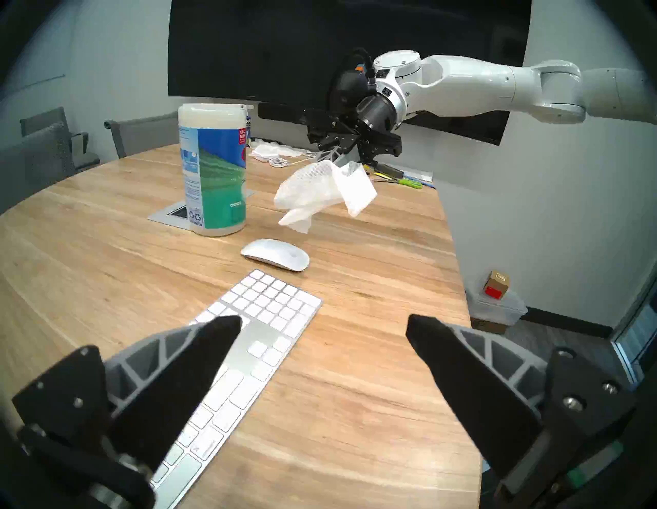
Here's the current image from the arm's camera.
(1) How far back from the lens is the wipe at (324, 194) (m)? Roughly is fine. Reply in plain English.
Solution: Close to 0.29 m.
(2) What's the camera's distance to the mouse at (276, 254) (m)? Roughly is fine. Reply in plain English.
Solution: 0.39 m from the camera.
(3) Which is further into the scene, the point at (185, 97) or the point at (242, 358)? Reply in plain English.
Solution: I'd go with the point at (185, 97).
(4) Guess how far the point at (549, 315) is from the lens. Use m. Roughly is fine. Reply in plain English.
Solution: It's 1.42 m away.
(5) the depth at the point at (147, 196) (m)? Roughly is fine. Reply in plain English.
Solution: I'd say 0.55 m.
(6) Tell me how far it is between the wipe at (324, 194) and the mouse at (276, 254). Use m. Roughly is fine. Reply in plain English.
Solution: 0.15 m
